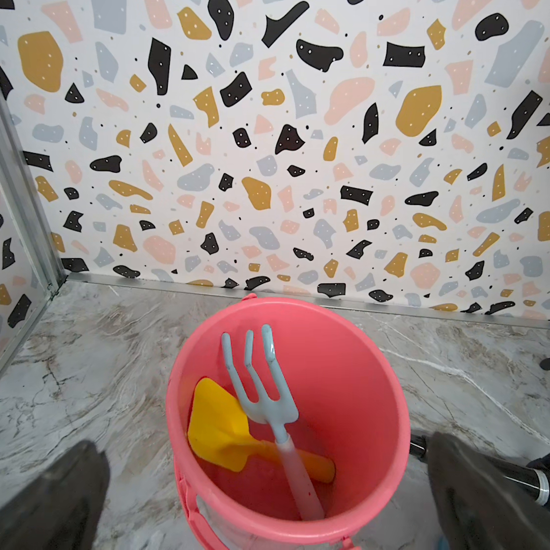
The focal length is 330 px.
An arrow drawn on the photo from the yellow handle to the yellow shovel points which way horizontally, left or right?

Left.

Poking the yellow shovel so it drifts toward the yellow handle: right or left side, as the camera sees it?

Left.

